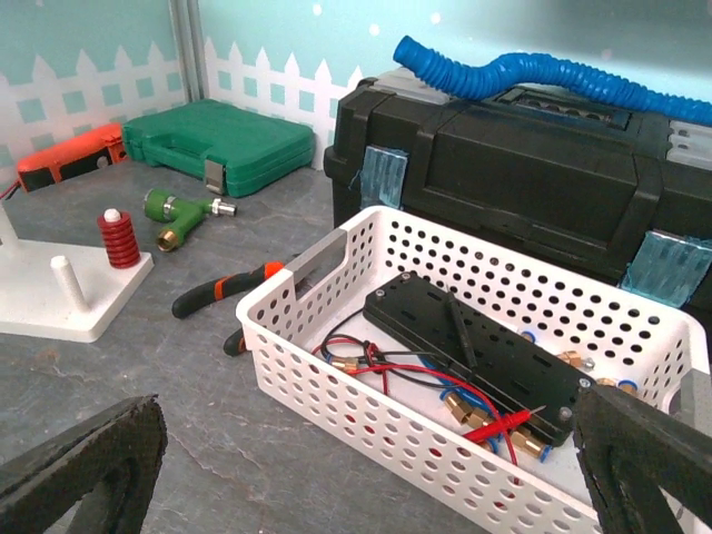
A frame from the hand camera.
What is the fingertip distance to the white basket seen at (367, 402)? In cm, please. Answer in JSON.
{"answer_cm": 17.4}
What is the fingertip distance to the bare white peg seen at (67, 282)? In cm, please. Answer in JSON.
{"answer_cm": 35.1}
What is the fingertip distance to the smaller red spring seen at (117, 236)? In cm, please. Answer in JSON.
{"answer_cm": 39.7}
